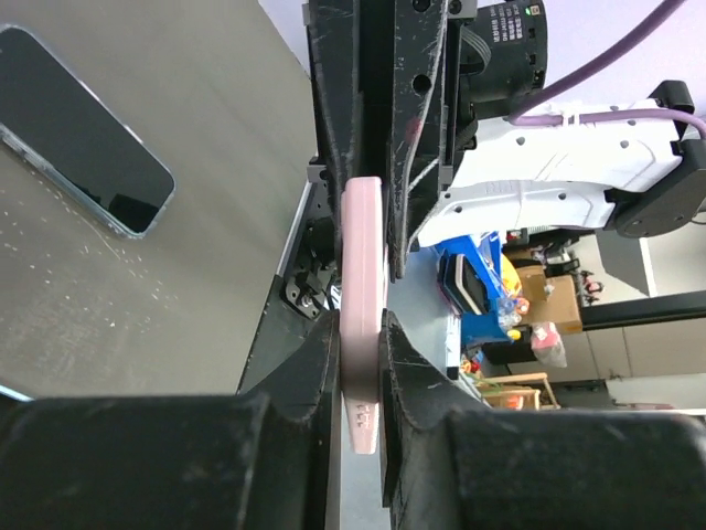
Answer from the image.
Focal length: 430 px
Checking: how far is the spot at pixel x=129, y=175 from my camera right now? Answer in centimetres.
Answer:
I'd estimate 34 cm.
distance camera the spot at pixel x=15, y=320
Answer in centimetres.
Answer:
Roughly 26 cm from the viewpoint.
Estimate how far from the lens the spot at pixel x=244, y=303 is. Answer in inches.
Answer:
Close to 17 in.
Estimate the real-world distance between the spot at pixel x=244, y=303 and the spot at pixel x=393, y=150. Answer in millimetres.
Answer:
303 mm
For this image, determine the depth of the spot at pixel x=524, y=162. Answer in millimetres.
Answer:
Maybe 353 mm.
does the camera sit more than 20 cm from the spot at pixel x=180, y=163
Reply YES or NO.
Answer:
YES
